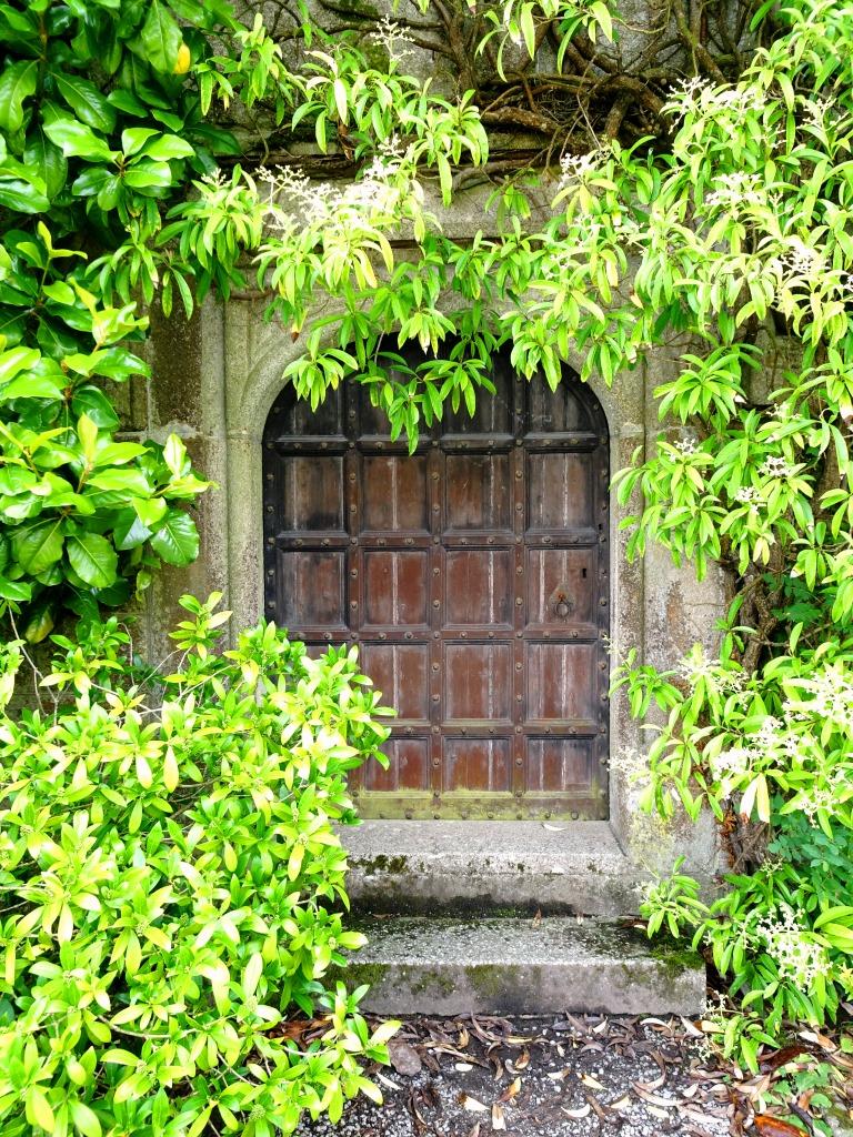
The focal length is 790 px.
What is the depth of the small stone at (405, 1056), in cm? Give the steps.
Edges: (402, 1040), (402, 1076)
True size ≈ 10.1 cm
Apparent size = 1076 - 1040 = 36 px
Distance = focal length · true size / apparent size = 790 · 10.1 / 36 = 221.6 cm
